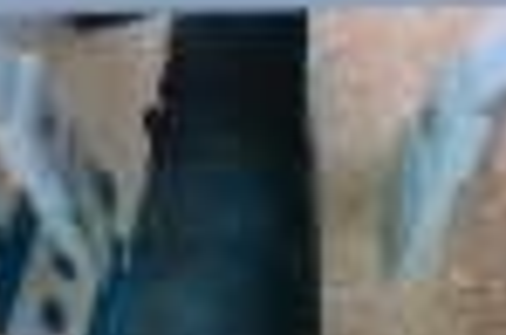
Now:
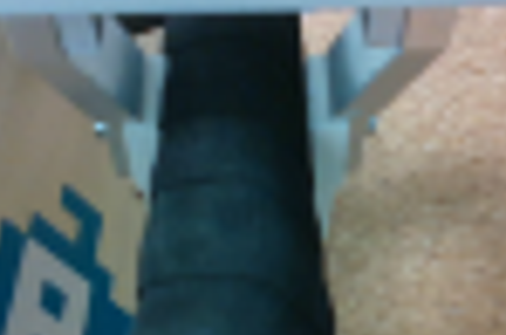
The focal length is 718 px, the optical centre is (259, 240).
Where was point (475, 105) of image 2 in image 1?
out of view
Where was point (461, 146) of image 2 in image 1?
out of view
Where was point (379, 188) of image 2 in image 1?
out of view
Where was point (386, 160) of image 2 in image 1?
out of view
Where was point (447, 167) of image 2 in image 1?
out of view
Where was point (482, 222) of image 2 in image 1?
out of view
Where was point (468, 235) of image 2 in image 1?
out of view
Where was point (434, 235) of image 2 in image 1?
out of view
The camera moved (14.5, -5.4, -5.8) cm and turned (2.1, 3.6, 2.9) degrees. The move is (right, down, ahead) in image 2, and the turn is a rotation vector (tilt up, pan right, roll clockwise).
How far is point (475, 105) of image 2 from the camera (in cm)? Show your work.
Same point in image 1: out of view, so can't triangulate
Estimated depth ~ 29.7 cm
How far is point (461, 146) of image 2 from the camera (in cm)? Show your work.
Same point in image 1: out of view, so can't triangulate
Estimated depth ~ 28.9 cm
